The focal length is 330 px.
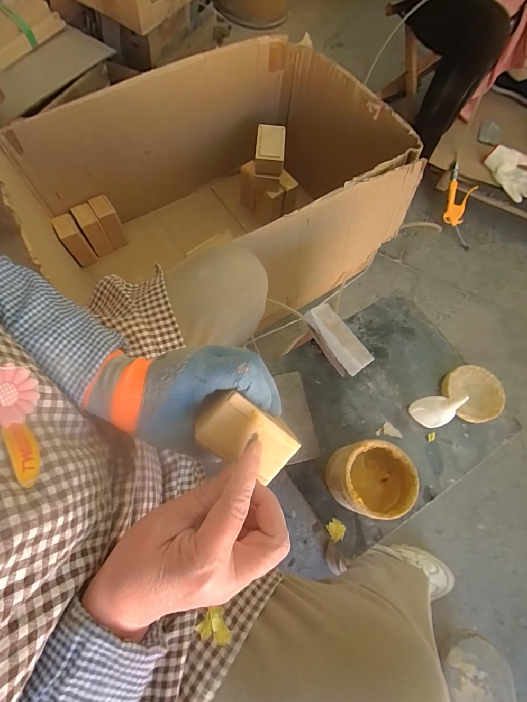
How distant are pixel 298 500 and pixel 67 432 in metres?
0.635

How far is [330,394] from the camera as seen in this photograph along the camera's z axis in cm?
48.6

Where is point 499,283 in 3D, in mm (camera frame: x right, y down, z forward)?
(726, -208, 1010)

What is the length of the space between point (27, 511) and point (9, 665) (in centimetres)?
7.4

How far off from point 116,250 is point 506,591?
129.7cm

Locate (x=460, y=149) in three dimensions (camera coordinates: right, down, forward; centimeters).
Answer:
(62.5, -63.9, 104.1)

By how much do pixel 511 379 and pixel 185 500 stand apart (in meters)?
0.999

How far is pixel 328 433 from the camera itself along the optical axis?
0.468 m

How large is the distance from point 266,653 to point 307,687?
43 mm

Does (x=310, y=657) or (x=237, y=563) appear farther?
(x=310, y=657)

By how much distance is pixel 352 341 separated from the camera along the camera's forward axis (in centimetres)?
50.5

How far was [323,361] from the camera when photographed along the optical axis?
0.504 metres

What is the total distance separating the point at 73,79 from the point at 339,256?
854 millimetres

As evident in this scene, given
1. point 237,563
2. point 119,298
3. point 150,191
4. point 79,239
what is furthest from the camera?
point 150,191

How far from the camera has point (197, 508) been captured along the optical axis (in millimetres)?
225

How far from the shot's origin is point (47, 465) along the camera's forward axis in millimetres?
212

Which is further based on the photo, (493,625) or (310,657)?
(493,625)

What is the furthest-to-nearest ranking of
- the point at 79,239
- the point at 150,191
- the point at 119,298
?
1. the point at 150,191
2. the point at 79,239
3. the point at 119,298

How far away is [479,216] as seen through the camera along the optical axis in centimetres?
110.2

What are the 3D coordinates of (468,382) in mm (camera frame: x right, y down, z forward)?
(303, 47, 484)

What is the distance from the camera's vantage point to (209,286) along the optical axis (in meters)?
0.461

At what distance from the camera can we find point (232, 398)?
0.254m

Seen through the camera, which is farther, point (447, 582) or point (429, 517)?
point (429, 517)
